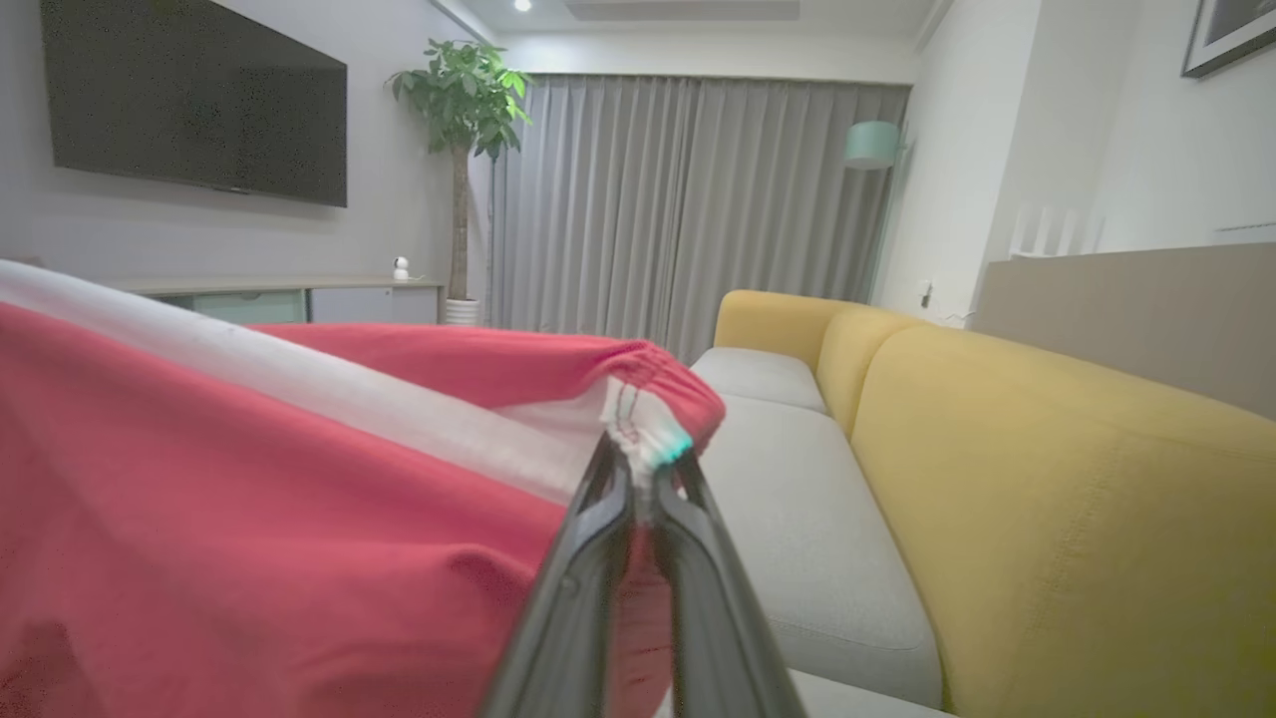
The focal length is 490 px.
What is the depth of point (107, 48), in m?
1.503
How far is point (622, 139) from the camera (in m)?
3.673
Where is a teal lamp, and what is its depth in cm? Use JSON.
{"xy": [871, 144], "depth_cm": 276.9}
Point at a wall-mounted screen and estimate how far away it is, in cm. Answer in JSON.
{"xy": [195, 100], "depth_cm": 181.6}
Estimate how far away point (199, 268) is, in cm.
204.9
